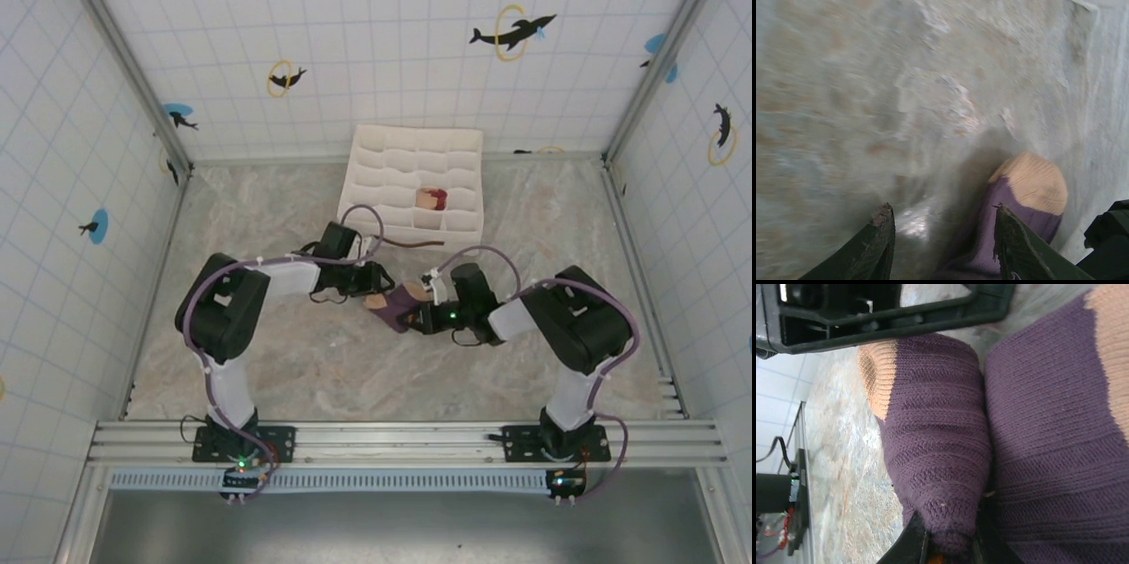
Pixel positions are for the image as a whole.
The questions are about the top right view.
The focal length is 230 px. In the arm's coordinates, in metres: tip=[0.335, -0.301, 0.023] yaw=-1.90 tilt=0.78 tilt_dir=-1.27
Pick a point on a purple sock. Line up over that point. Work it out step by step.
Purple sock: at (989, 239)
Where the gripper would land: (923, 209)
Gap right in the image ≈ 0.031 m
Gap up in the image ≈ -0.019 m
Image right, in the arm's axes = (cos(yaw), sin(yaw)) = (cos(-1.90), sin(-1.90)) = (-0.323, -0.946)
Image up, in the arm's axes = (-sin(yaw), cos(yaw)) = (0.946, -0.323)
Move = gap right · image right + gap up · image up = 0.031 · (-0.323, -0.946) + (-0.019) · (0.946, -0.323) = (-0.028, -0.023) m
Goal = tip + move = (0.335, -0.301) + (-0.028, -0.023) = (0.307, -0.324) m
Distance to move = √((-0.028)² + (-0.023)²) = 0.036 m
Lined up already (within 0.02 m)? 0.036 ≥ 0.02, so no
